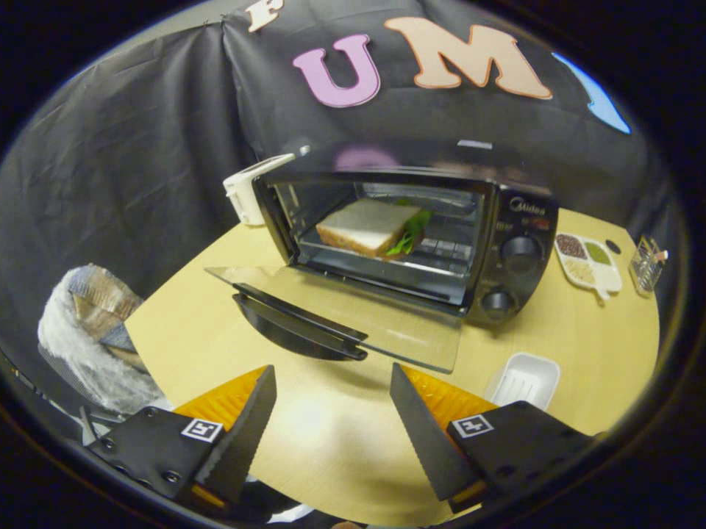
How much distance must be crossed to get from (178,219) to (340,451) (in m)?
0.976

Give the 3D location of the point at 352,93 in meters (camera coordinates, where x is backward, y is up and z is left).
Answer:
(-0.548, 0.592, -0.011)

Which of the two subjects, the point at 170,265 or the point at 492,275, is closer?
the point at 492,275

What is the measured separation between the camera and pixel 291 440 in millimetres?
183

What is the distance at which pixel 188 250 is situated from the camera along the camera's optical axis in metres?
0.818

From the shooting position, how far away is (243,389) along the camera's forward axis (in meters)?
0.099

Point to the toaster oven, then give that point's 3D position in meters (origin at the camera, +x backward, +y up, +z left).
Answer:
[508, 221], at (-0.162, 0.041, -0.125)

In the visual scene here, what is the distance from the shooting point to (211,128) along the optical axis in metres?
0.690

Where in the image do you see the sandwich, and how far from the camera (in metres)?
(369, 226), 0.280 metres

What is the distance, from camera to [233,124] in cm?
74.5

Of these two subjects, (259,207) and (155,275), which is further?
(155,275)

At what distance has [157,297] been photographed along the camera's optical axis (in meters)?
0.437

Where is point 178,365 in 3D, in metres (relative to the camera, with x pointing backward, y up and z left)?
(-0.275, -0.182, 0.275)

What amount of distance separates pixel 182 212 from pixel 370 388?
0.941 metres

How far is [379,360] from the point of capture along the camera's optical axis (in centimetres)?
25.5

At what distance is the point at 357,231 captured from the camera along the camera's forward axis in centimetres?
27.7

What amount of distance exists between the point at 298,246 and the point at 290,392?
9.25 inches

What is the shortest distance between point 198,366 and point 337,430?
9.12 inches

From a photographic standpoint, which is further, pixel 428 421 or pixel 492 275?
pixel 492 275
